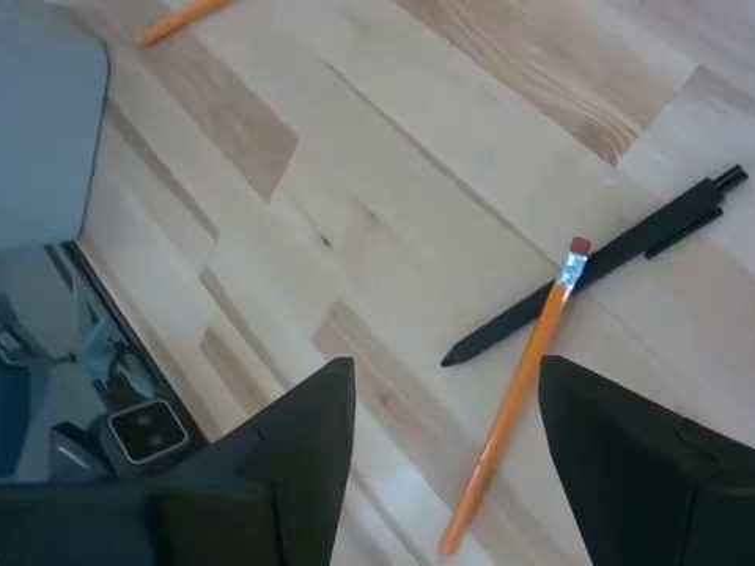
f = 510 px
**Question:** Horizontally, relative to the black pen at (691, 211), is the orange pencil at (519, 390) left or right in the picture?
**Answer:** left

**Question:** can you tell me if the orange pencil at (519, 390) is down or up from the black pen at (691, 211) in the picture?
**Answer:** down

